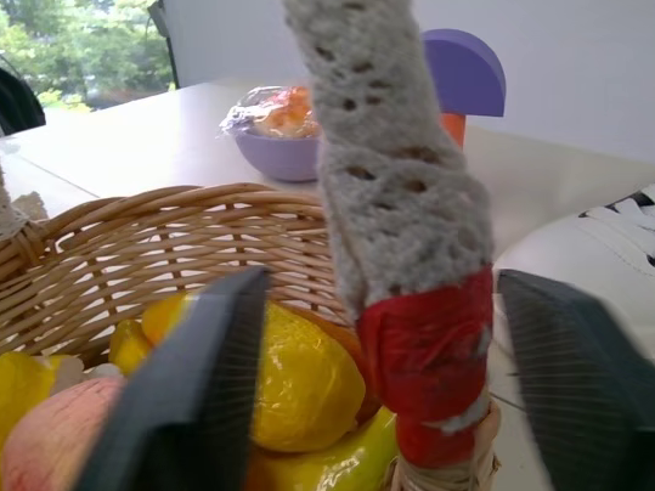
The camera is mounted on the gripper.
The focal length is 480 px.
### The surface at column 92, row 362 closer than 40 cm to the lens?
Yes.

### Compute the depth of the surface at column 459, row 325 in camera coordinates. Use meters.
0.066 m.

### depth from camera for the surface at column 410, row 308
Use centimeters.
Approximately 6.5 cm.

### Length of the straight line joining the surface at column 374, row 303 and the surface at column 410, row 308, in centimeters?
~0.5 cm

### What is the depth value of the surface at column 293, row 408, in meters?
0.161 m, roughly.

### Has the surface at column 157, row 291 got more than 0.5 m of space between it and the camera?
No.

